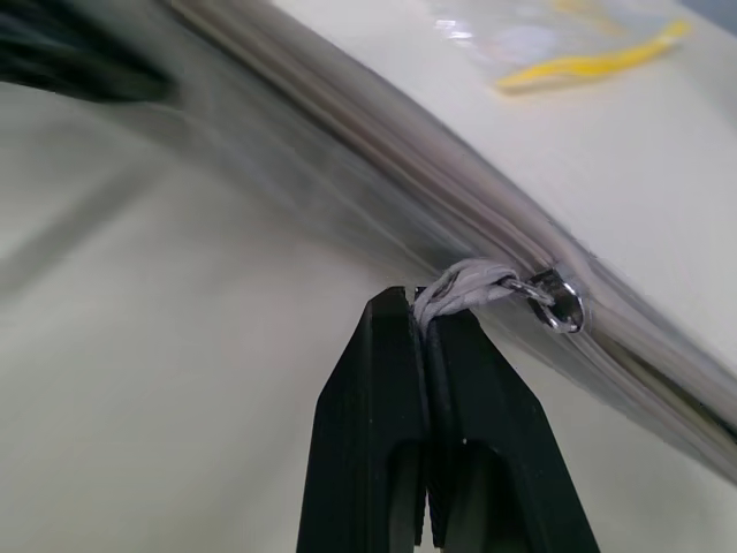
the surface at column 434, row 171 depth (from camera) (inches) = 3.2
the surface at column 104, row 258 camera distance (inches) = 6.2
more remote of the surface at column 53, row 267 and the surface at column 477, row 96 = surface at column 477, row 96
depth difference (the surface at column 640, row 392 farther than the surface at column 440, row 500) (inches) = 0.8
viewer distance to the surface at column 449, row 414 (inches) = 2.4
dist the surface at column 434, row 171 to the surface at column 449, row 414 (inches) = 1.6
